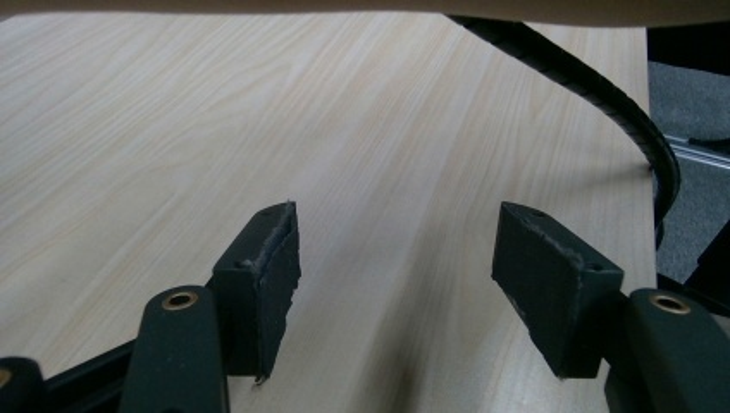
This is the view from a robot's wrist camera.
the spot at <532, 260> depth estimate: 88mm.
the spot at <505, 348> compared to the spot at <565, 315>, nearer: The spot at <565, 315>.
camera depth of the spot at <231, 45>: 281mm.
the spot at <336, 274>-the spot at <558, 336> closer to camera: The spot at <558, 336>.
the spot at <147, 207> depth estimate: 189mm.
